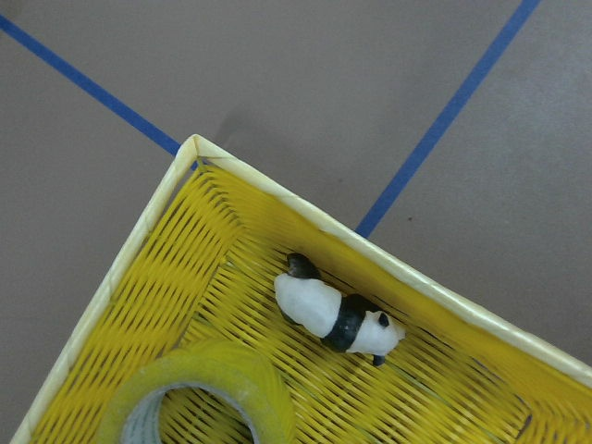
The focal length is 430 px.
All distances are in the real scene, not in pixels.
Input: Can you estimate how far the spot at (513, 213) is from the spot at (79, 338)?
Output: Straight line: 285 mm.
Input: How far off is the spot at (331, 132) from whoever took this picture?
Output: Roughly 309 mm.
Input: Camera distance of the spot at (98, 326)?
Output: 250 mm.
